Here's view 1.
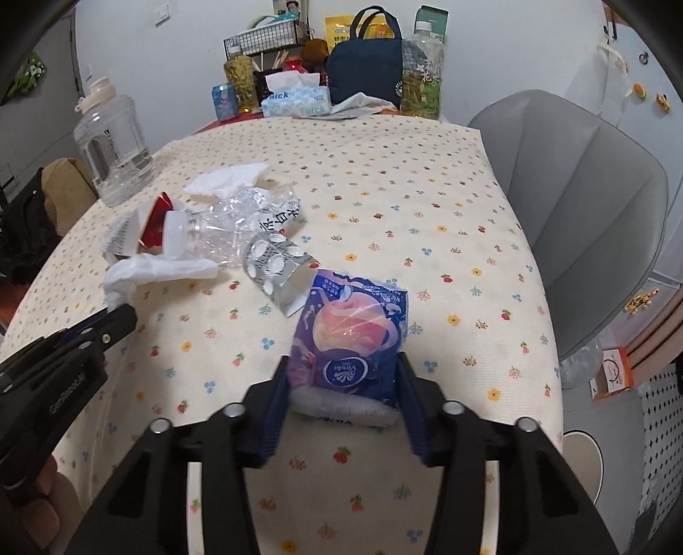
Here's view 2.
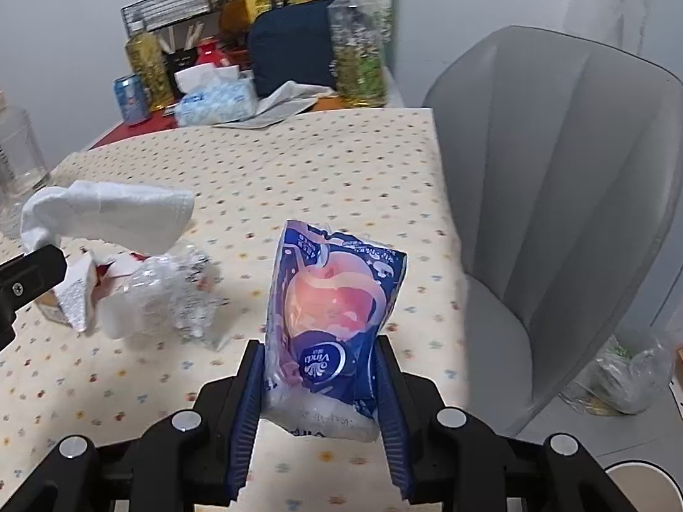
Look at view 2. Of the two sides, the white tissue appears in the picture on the left.
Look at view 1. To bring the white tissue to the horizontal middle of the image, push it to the right.
